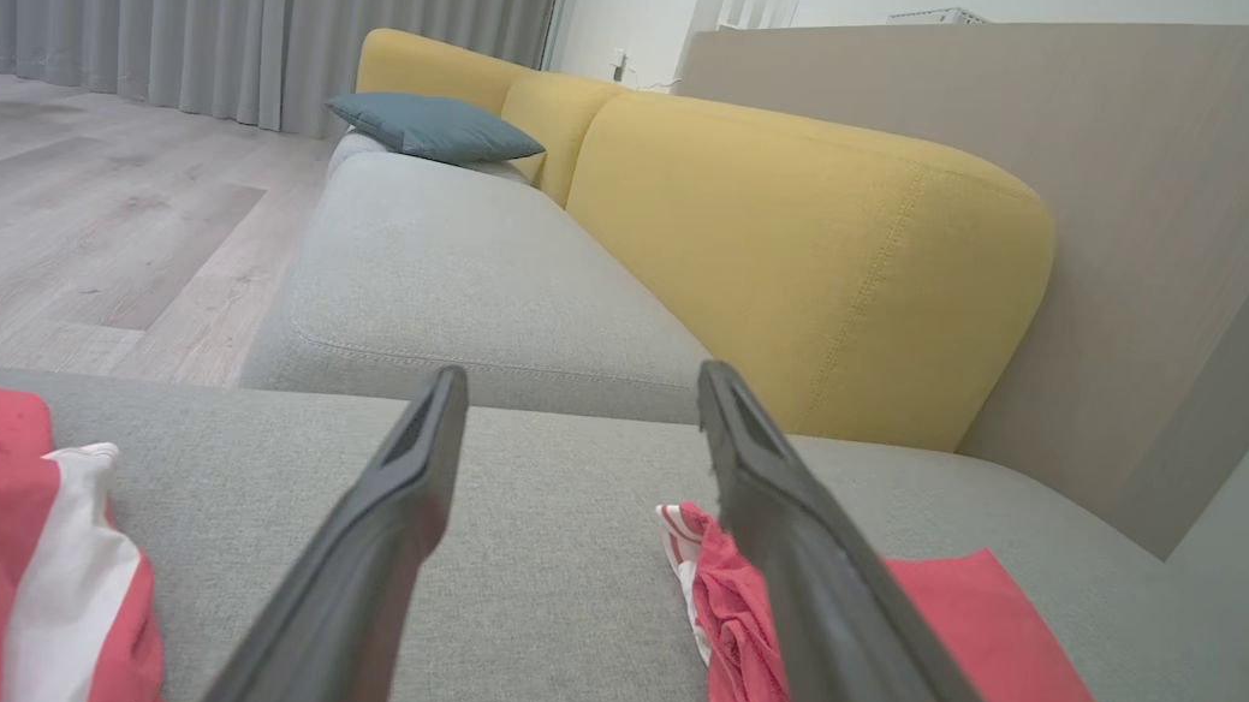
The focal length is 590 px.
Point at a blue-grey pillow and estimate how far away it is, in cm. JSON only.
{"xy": [433, 126], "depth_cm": 161.0}
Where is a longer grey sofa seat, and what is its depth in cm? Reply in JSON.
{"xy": [458, 269], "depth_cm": 75.0}
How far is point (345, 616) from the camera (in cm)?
6.1
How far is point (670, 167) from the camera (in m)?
1.112
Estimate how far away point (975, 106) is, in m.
0.890
